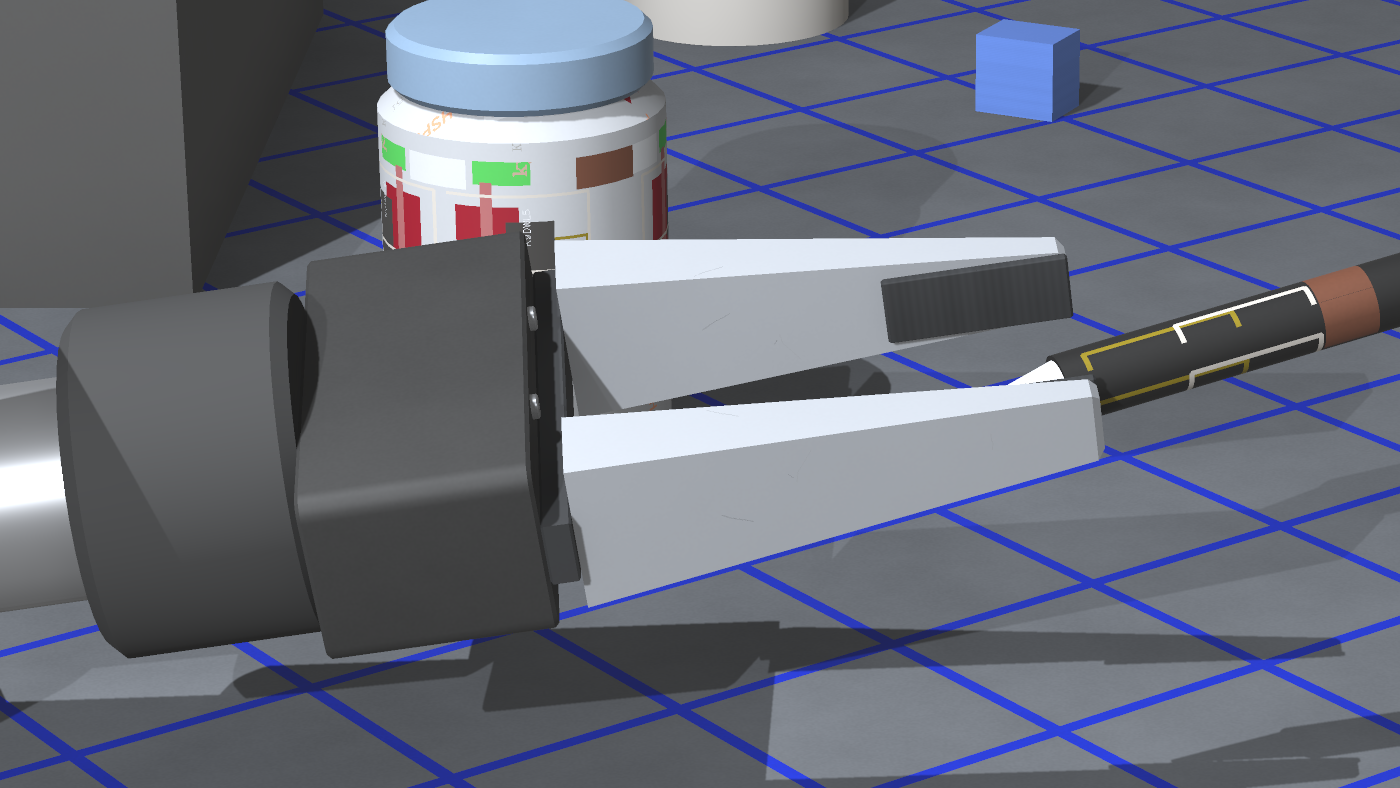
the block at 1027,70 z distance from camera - 4.4 ft
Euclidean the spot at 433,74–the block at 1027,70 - 1.2 ft
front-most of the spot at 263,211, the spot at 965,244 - the spot at 965,244
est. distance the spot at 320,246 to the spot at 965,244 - 1.2 ft
